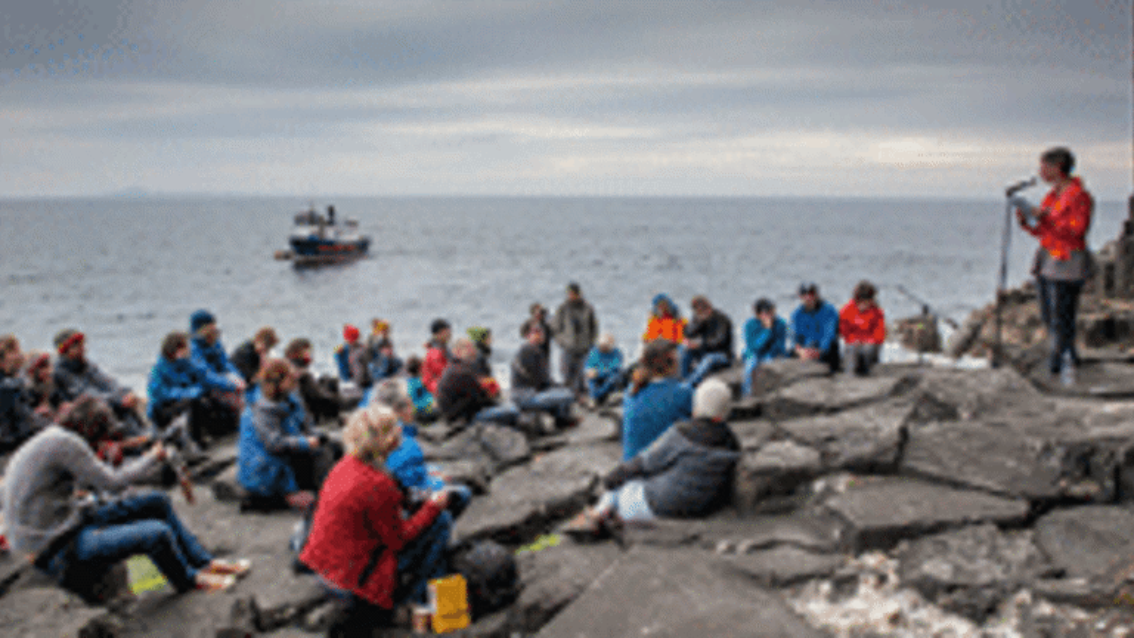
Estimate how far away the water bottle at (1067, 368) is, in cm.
794.1
